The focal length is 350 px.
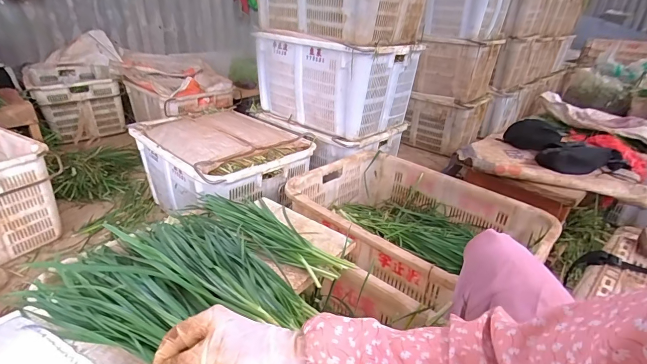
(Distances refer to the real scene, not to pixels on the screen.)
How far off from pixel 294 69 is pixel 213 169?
644 millimetres

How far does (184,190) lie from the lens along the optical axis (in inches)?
49.08

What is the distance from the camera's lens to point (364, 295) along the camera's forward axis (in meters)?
0.71

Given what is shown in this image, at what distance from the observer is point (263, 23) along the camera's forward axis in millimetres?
1597

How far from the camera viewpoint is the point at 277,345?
32.3 cm

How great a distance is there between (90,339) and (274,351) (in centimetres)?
36.4

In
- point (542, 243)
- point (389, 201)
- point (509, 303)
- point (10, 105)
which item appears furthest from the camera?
point (10, 105)

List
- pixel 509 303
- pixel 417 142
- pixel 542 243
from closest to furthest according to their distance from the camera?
pixel 509 303
pixel 542 243
pixel 417 142

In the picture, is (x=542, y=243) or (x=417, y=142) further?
(x=417, y=142)

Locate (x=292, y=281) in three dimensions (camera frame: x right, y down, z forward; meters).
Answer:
(-0.058, 0.189, 0.656)

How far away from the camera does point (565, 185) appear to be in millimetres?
1159

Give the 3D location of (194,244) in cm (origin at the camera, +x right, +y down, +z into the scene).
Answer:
(-24.8, 12.0, 66.4)

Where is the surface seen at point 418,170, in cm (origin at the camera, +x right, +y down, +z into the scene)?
(35.9, -4.2, 130.3)

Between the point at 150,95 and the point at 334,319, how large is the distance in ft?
7.44

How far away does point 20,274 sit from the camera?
124.7 cm

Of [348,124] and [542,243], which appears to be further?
[348,124]

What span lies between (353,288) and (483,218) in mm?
647

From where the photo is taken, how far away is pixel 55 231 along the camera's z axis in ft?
4.61

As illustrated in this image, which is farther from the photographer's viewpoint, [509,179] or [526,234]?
[509,179]

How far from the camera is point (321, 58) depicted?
4.569 feet

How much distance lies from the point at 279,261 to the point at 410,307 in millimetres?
265

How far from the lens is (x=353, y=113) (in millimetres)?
1402

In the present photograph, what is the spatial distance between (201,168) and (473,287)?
86.0cm
